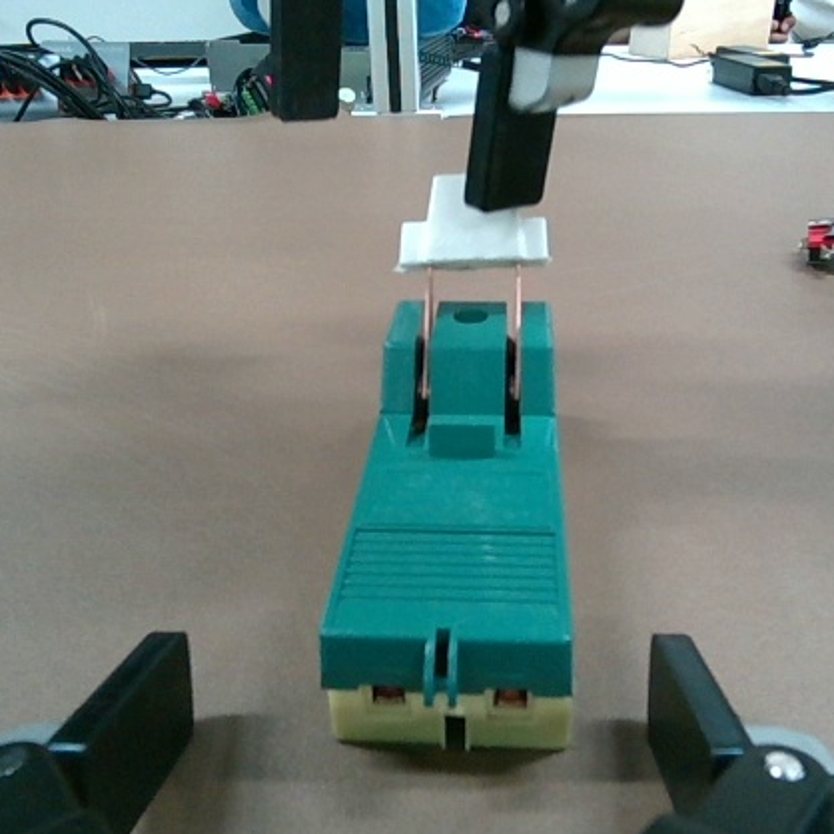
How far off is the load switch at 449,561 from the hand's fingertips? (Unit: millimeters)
It measures 38 mm.

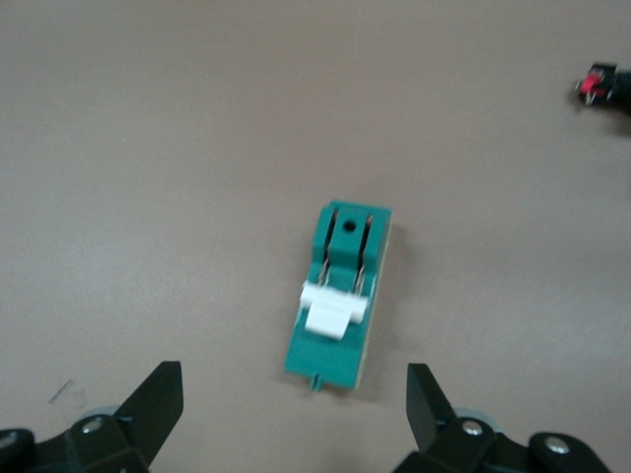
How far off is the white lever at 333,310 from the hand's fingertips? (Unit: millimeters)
It measures 59 mm.

